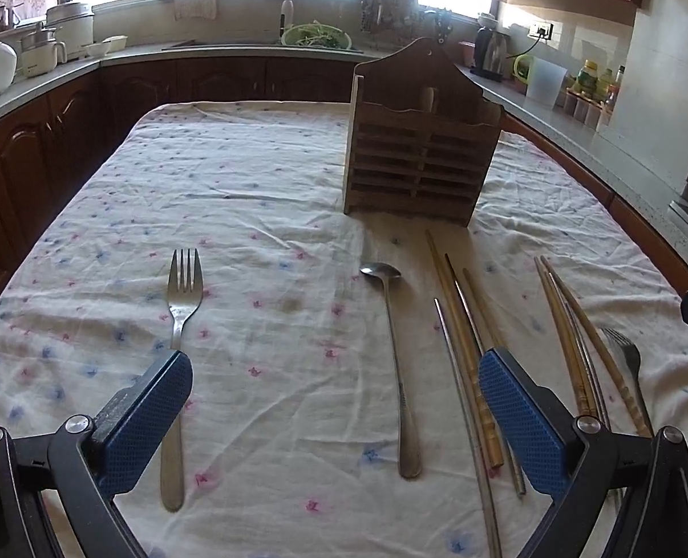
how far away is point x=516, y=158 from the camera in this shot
57.6 cm
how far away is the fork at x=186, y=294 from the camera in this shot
24.3 cm
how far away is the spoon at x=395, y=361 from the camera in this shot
22.9 cm
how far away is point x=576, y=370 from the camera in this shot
23.3 cm
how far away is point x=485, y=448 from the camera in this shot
18.5 cm
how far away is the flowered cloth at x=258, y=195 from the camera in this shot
35.5 cm
